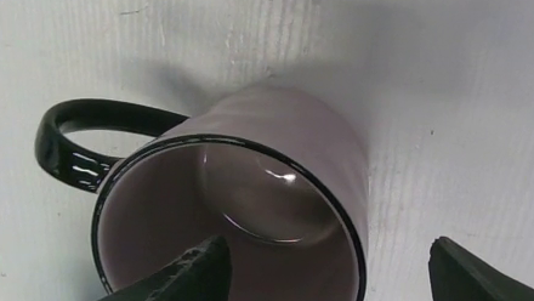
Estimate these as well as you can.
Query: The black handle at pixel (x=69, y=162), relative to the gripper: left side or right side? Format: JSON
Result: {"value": "left"}
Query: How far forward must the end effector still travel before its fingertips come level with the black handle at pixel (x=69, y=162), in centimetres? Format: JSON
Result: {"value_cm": 2.1}
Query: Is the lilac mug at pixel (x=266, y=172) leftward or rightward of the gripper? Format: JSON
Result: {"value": "left"}
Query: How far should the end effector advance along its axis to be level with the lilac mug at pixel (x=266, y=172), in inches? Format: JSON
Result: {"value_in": 2.6}
